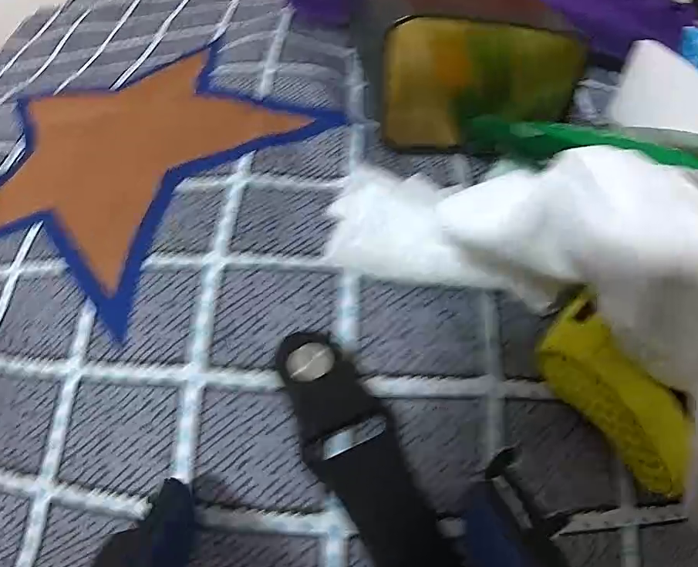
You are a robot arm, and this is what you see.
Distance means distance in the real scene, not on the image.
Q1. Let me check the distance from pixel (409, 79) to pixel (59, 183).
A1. 0.150 metres

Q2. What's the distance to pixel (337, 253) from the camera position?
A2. 0.149 metres

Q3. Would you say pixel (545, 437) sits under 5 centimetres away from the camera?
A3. nope

